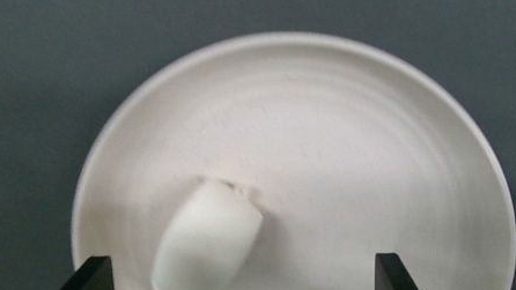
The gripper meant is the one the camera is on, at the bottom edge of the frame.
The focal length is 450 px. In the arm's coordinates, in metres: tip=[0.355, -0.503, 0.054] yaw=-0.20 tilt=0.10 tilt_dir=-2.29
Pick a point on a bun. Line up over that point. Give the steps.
Bun: at (207, 244)
Where the gripper would land: (258, 223)
Offset right in the picture ≈ -0.026 m
Offset up in the picture ≈ -0.012 m
Picture right, in the arm's axes = (cos(yaw), sin(yaw)) = (cos(-0.20), sin(-0.20)) = (0.980, -0.199)
Picture up, in the arm's axes = (-sin(yaw), cos(yaw)) = (0.199, 0.980)
Move = offset right × picture right + offset up × picture up = -0.026 × (0.980, -0.199) + (-0.012) × (0.199, 0.980) = (-0.028, -0.007) m
Target = tip + move = (0.355, -0.503) + (-0.028, -0.007) = (0.327, -0.510) m
Length of the move = √((-0.028)² + (-0.007)²) = 0.029 m
Lined up before moving (within 0.02 m)? 0.029 ≥ 0.02, so no
